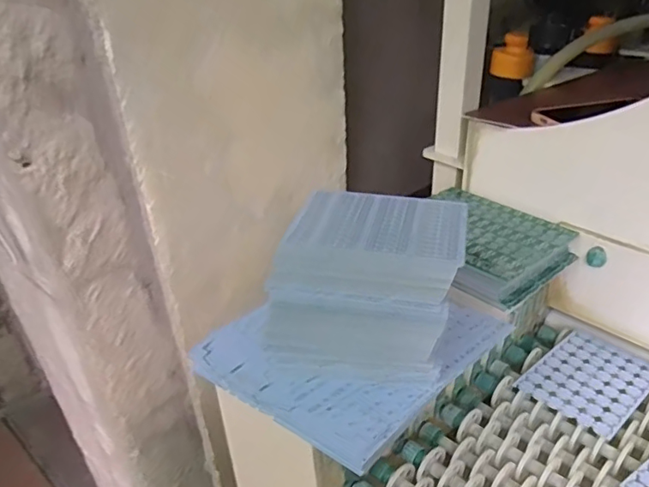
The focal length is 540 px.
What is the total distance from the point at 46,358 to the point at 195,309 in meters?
0.317

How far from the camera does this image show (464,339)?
1.552 feet

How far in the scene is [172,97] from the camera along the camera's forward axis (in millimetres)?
677

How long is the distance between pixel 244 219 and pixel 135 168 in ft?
0.568

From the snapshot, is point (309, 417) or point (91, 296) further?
point (91, 296)

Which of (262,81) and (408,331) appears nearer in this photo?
(408,331)

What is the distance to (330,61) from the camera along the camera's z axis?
2.731 feet

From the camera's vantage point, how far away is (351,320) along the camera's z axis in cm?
41.5

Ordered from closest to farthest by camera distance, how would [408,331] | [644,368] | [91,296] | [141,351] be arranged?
[408,331] < [644,368] < [91,296] < [141,351]

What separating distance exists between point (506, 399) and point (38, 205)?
54.9 cm

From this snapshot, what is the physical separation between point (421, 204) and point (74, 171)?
0.393 metres

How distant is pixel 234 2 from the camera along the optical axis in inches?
26.64

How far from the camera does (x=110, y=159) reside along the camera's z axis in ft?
2.190

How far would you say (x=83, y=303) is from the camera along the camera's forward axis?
689mm

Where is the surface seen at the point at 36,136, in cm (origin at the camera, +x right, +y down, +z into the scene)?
(-28.8, -10.3, 61.3)

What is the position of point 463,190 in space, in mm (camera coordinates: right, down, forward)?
(193, -70, 744)

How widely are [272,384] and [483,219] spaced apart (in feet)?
1.182

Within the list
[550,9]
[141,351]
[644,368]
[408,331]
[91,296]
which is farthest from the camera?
[550,9]

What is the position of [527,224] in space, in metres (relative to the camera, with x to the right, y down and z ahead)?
(0.251, -0.023, 0.653)

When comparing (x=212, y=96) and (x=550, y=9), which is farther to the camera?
(x=550, y=9)

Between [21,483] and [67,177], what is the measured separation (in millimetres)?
1429

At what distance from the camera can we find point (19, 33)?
57.6cm

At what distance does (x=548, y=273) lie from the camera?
60.2 cm
